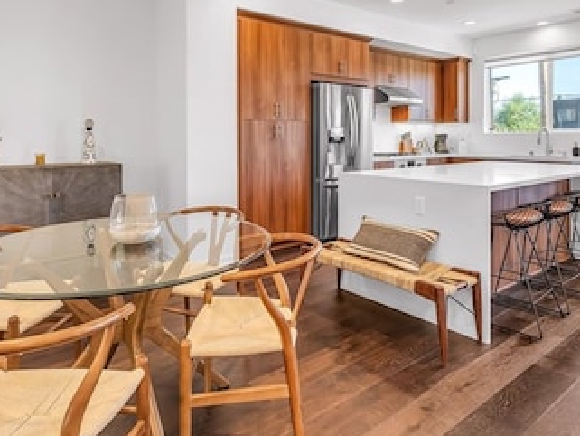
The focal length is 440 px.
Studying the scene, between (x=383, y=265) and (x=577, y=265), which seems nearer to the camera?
(x=383, y=265)

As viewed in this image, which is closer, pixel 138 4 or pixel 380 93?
pixel 138 4

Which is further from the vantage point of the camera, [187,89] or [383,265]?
[187,89]

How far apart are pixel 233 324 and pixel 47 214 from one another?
97.0 inches

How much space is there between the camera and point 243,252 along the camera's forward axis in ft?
6.29

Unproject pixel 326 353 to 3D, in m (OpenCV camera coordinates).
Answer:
(0.20, 0.74, 2.64)

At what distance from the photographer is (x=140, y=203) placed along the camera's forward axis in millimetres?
1926

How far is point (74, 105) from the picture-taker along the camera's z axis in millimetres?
4007

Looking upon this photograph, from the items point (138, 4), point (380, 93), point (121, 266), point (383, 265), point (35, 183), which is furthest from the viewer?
point (380, 93)

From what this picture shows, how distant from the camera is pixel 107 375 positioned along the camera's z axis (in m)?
1.49

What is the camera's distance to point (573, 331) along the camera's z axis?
9.53 feet

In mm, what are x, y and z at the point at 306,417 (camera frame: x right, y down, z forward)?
(67, 859, 2091)

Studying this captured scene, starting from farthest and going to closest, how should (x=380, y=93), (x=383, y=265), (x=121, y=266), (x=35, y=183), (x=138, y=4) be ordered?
(x=380, y=93) → (x=138, y=4) → (x=35, y=183) → (x=383, y=265) → (x=121, y=266)

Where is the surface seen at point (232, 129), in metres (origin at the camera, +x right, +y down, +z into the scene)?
(-0.56, -0.88, 4.18)

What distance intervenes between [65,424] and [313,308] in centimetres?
230

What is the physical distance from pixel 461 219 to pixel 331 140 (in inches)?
94.5

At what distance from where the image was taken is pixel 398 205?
3.10 metres

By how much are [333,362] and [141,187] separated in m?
2.84

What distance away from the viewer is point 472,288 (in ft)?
9.00

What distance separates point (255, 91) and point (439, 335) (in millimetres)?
2821

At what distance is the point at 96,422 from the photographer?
49.6 inches

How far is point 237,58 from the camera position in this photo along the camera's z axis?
414 cm

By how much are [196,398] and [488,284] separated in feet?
6.04
